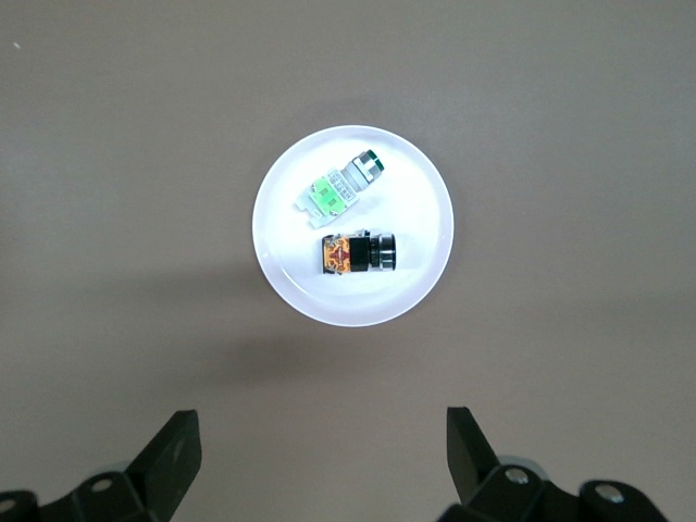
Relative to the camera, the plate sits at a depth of 40 cm.
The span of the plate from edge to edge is 18 cm.
